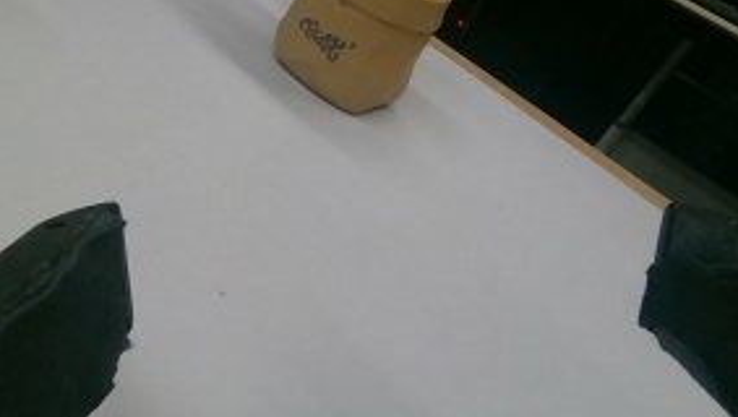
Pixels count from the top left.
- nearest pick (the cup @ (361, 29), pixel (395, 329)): pixel (395, 329)
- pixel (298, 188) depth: 254 mm
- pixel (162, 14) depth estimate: 328 mm
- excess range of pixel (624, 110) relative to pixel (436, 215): 1363 mm
